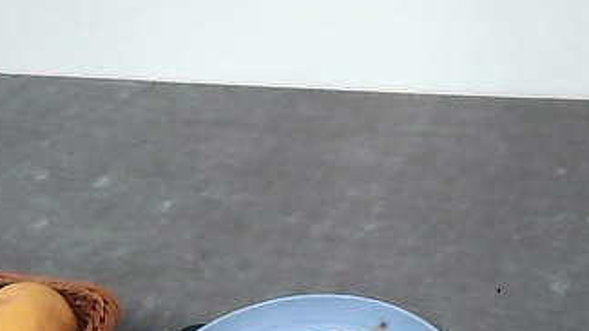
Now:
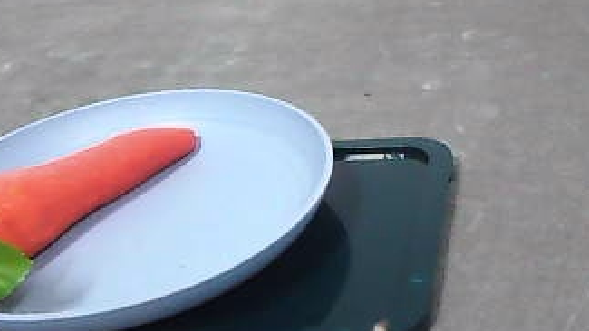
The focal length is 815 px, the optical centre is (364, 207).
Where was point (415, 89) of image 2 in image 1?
[545, 290]
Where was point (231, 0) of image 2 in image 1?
[365, 139]
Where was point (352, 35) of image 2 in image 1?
[482, 204]
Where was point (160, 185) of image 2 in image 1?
out of view
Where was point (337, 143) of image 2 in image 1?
out of view
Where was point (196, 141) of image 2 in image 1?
out of view
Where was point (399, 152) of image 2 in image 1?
out of view
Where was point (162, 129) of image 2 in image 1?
out of view
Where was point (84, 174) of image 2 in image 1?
out of view
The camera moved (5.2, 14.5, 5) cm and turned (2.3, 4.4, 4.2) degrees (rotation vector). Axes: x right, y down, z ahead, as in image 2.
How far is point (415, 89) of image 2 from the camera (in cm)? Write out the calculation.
Same point in image 1: (545, 290)
Lens distortion: small
With the camera's turn undone = (545, 290) rotated by (-2.3, -4.4, -4.2) degrees = (488, 311)
Parallax in y = 311 - 89 = 222 px
Pixels from centre = 311 - 207 = 104 px
Depth = (focal length × move down - pixels from centre × move ahead) / parallax = (815 × 14.5 - 104 × 5) / 222 = (11817.5 - 520) / 222 = 11297.5 / 222 = 50.9 cm
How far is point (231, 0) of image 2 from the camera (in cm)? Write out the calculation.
Same point in image 1: (365, 139)
Lens distortion: small
With the camera's turn undone = (365, 139) rotated by (-2.3, -4.4, -4.2) degrees = (299, 174)
Parallax in y = 174 - 0 = 174 px
Pixels from centre = 174 - 207 = -33 px
Depth = (focal length × move down - pixels from centre × move ahead) / parallax = (815 × 14.5 - (-33) × 5) / 174 = (11817.5 - (-165)) / 174 = 11982.5 / 174 = 68.9 cm
